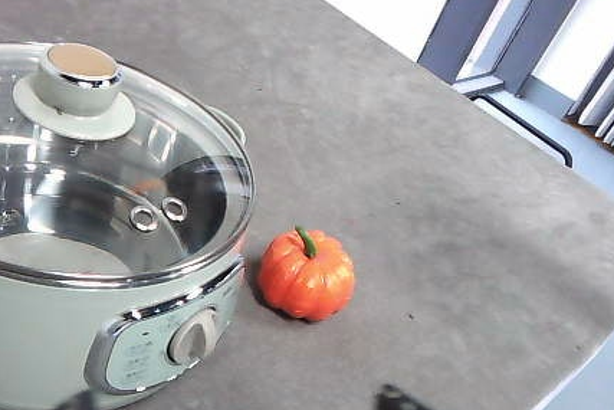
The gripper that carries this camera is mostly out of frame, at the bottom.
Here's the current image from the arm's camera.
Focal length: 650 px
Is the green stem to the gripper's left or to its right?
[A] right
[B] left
A

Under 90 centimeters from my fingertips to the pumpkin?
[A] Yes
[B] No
A

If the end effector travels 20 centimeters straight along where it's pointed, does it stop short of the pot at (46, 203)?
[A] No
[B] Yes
B

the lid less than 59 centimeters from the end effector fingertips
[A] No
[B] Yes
B

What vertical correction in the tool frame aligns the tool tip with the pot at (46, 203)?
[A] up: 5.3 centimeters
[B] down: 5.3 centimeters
B

